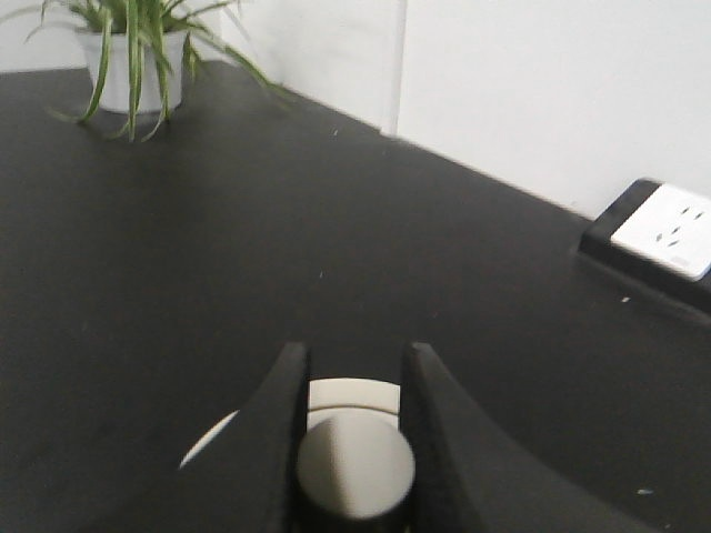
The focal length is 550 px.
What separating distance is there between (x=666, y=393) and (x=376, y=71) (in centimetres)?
70.4

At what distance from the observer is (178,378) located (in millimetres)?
381

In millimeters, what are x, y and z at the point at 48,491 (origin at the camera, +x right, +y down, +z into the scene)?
(-166, 132, 298)

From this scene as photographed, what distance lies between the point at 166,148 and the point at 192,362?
0.50m

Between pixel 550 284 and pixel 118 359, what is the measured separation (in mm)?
375

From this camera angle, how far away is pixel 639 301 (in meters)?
0.50

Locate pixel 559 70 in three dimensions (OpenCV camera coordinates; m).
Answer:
(0.237, -0.207, 0.647)

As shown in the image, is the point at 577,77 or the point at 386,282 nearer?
the point at 386,282

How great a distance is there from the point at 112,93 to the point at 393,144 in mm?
489

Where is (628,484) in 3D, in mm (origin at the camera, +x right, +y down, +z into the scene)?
(158, 138, 322)

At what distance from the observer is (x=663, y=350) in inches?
17.17

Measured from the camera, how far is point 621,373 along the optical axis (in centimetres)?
41.0

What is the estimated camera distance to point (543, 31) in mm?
651

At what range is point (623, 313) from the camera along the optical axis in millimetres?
479

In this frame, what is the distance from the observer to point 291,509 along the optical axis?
0.08 meters

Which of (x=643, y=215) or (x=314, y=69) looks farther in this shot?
(x=314, y=69)

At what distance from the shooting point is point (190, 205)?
0.64 metres

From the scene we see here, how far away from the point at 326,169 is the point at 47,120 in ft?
1.61

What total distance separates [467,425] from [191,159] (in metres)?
0.74

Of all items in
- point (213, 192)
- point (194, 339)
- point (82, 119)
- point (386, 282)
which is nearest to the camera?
point (194, 339)

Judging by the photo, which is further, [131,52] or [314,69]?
[314,69]

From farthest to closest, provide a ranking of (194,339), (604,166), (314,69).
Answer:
(314,69) → (604,166) → (194,339)

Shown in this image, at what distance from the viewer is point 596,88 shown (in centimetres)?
61.4
